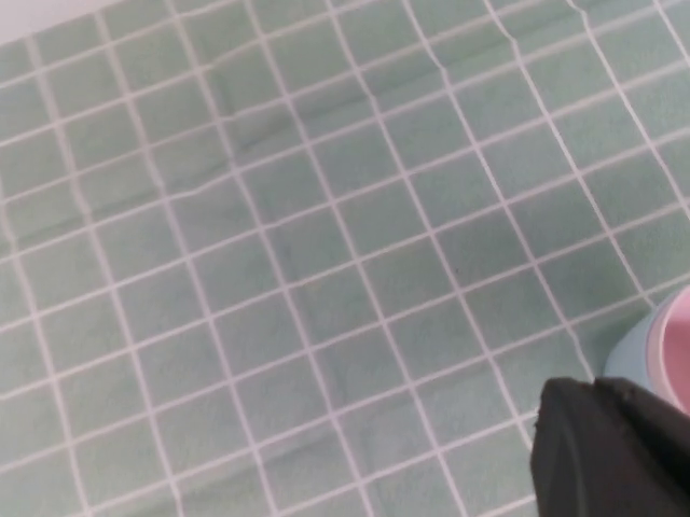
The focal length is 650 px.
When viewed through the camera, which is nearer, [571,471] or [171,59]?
[571,471]

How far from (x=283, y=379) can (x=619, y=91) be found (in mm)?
277

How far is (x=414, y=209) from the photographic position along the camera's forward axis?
1.369ft

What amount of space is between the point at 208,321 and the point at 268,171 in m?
0.108

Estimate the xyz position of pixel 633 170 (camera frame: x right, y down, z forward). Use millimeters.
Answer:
(178, -59, 399)

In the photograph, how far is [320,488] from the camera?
14.32 inches

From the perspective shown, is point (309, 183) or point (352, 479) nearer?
point (352, 479)

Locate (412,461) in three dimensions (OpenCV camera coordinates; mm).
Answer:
(41, 108, 365)

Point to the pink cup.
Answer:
(680, 347)

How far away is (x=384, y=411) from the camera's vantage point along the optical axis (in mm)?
376

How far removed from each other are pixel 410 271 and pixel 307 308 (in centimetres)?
6.7

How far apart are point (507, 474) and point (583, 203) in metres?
0.167

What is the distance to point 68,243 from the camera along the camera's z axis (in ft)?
1.397

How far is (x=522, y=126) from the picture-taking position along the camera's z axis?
0.423 m

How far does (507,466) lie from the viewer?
359 millimetres

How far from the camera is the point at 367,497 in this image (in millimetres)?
360

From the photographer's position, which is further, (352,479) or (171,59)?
(171,59)

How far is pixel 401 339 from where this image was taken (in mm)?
390
